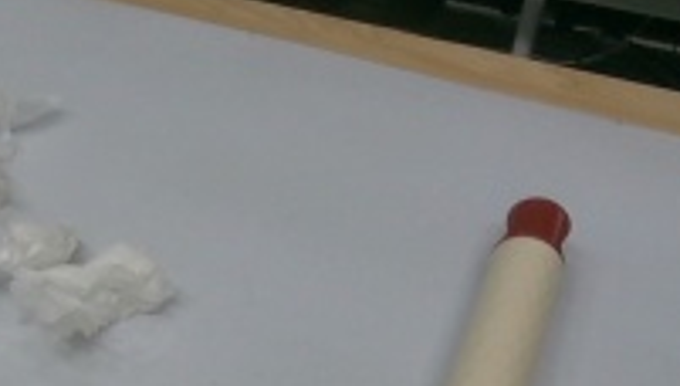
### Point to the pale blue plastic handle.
I can't answer that: there isn't a pale blue plastic handle in the photo.

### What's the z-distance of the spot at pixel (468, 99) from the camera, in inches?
Approximately 14.9 inches

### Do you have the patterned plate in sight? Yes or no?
No

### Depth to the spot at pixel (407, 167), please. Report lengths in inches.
Approximately 12.6 inches

